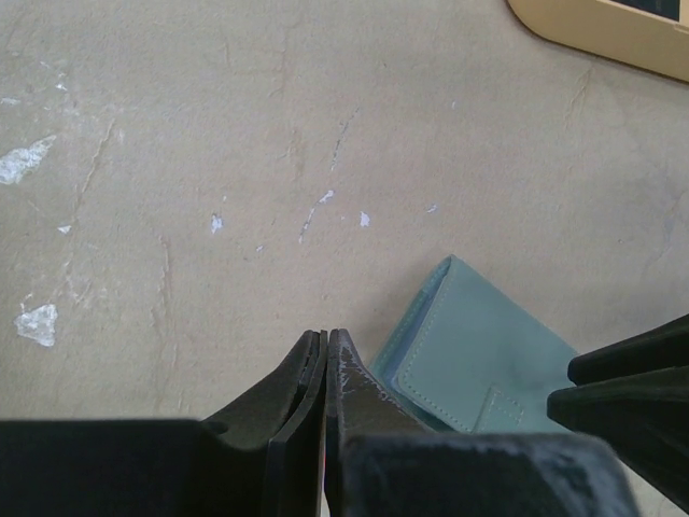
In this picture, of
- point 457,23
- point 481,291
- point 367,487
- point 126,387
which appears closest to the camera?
point 367,487

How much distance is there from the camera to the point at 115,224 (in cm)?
20.6

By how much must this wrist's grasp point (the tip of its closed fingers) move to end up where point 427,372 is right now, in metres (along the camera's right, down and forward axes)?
(0.041, 0.023, 0.051)

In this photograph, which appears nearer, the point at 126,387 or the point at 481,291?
the point at 126,387

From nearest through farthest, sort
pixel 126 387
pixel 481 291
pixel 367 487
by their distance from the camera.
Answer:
pixel 367 487 < pixel 126 387 < pixel 481 291

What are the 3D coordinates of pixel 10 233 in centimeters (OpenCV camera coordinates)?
(-14.2, -1.1, 19.7)

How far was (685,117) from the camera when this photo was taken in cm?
28.1

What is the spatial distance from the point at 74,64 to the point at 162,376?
14.5cm

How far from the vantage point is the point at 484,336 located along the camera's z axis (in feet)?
0.71

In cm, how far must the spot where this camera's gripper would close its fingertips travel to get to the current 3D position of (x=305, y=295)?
7.5

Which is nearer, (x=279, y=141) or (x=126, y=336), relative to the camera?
(x=126, y=336)

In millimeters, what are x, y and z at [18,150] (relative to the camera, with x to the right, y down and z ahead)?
(-141, -47, 201)

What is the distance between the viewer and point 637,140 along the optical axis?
0.27 meters

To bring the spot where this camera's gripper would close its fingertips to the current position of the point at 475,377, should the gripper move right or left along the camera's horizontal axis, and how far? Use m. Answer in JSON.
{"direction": "right", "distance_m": 0.065}

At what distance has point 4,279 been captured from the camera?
19.5 centimetres

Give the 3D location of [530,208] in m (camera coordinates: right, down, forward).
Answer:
(0.102, -0.027, 0.252)

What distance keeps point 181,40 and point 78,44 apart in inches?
1.77

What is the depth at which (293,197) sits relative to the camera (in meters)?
0.23

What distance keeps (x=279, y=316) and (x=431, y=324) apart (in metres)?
0.07

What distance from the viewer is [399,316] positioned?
0.23 m

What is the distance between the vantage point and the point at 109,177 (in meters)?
0.21

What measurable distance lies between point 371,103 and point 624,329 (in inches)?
7.44

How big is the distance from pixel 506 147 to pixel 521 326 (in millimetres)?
98

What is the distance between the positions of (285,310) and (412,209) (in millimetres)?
82

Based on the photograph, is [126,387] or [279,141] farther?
[279,141]

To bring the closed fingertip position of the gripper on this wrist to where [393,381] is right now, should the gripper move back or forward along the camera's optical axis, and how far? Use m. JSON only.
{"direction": "forward", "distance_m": 0.048}

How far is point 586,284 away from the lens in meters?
0.26
